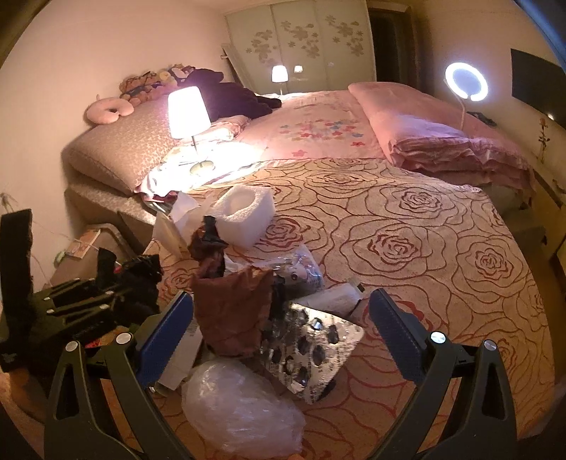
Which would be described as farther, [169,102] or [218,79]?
[218,79]

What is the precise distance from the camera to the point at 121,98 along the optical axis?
0.944m

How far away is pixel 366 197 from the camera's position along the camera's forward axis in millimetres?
314

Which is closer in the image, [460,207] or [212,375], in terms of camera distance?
[212,375]

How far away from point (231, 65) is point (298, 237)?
138.20 inches

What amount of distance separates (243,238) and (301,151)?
0.651m

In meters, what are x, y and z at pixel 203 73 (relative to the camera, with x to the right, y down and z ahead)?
(-0.557, -1.154, 1.190)

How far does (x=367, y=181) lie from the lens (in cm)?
34.9

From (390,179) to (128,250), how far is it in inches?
42.49

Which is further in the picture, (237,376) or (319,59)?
(319,59)

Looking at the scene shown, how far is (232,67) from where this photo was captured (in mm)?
2578

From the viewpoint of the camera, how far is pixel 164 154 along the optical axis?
1.018 metres

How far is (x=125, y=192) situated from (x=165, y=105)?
777mm

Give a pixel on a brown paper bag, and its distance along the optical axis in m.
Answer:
(233, 311), 0.143 m

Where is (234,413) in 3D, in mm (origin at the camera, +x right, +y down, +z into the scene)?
(-27, 104, 91)

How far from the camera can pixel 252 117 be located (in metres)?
1.360

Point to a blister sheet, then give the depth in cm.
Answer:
(314, 350), 11.9 cm

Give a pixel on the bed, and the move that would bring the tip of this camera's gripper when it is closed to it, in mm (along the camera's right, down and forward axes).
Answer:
(406, 226), offset (167, -45, 130)

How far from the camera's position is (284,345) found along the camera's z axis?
0.446 ft

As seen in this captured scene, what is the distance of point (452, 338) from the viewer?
0.478ft
